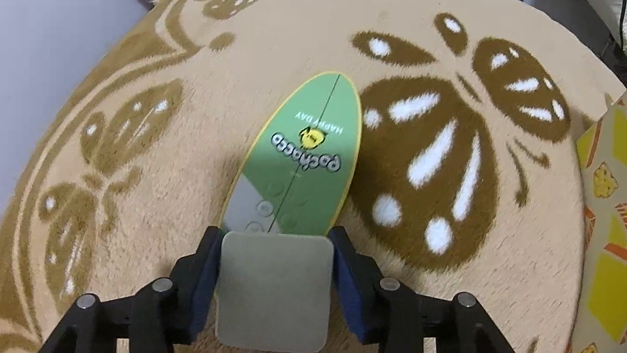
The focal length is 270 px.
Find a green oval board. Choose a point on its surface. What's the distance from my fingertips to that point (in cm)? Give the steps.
Where the fingertips would meet: at (274, 234), depth ≈ 13.1 cm
Green oval board: at (292, 183), depth ≈ 12.9 cm
Ahead = object depth - fingertip depth = 12.9 - 13.1 = -0.2 cm
Right of the fingertips ≈ 0.8 cm
Down from the fingertips ≈ -2.5 cm
Total distance = sqrt(ahead^2 + right^2 + down^2) = sqrt((-0.2)^2 + 0.8^2 + (-2.5)^2) = 2.6 cm
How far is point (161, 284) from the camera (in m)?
0.072
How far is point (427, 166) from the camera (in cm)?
13.6
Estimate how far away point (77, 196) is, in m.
0.170
